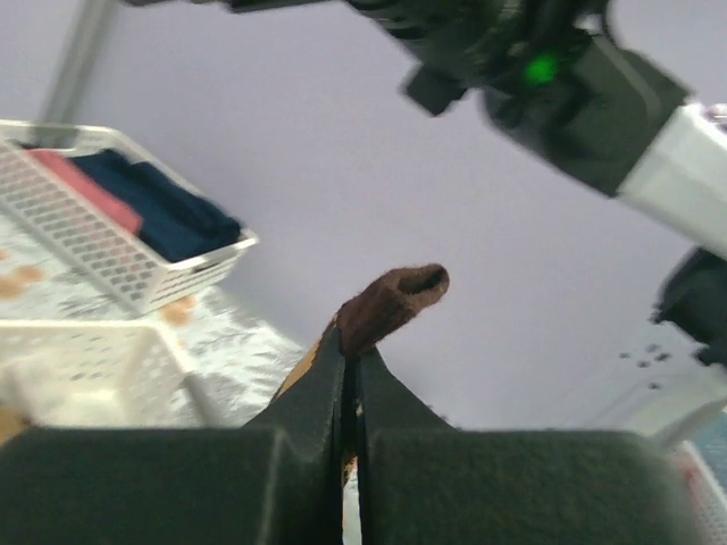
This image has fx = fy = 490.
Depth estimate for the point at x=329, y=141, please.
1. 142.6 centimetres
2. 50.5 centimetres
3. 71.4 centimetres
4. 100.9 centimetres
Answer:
3. 71.4 centimetres
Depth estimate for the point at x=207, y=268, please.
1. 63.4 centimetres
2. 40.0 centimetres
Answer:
1. 63.4 centimetres
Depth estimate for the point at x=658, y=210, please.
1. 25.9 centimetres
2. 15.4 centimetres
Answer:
1. 25.9 centimetres
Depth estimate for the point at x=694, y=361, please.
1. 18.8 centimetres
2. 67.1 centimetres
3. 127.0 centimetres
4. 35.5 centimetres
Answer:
4. 35.5 centimetres
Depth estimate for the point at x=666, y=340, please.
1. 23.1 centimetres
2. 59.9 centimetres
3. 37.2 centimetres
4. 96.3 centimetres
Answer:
3. 37.2 centimetres
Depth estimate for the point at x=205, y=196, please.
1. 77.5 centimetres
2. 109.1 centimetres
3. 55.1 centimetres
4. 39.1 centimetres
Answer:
1. 77.5 centimetres
